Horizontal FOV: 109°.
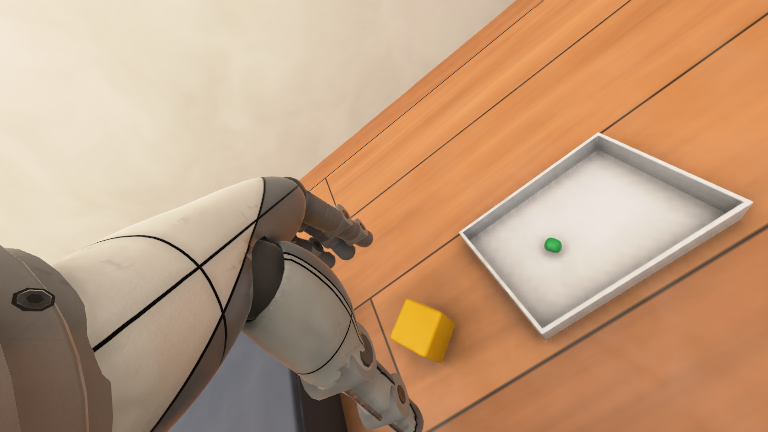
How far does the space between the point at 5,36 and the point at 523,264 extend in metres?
1.85

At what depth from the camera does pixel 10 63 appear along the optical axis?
1068mm

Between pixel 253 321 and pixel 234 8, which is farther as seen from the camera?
pixel 234 8

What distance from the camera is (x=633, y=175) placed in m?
0.21

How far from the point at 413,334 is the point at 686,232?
0.19 meters

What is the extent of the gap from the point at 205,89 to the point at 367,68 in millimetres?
818

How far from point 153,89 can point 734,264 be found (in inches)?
70.05

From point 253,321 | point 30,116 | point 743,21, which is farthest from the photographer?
point 30,116

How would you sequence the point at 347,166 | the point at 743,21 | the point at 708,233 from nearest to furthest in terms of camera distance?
the point at 708,233 < the point at 743,21 < the point at 347,166

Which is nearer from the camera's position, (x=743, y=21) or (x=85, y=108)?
(x=743, y=21)

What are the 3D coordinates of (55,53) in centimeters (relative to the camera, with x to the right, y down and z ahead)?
(-129.6, -64.1, 109.2)

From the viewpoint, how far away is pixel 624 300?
0.591 ft

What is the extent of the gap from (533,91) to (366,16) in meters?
1.38

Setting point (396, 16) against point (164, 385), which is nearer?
point (164, 385)

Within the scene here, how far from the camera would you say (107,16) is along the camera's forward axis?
42.49 inches

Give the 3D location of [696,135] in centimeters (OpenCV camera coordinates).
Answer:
(23.5, -6.0, 20.8)

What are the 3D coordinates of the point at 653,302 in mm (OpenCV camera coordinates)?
(168, 54, 172)

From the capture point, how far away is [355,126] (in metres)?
1.71

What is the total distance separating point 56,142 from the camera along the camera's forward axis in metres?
1.26

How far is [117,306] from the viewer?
0.154 feet

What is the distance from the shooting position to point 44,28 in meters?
1.04

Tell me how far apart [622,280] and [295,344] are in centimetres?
19.3

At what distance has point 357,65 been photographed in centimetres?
149.9
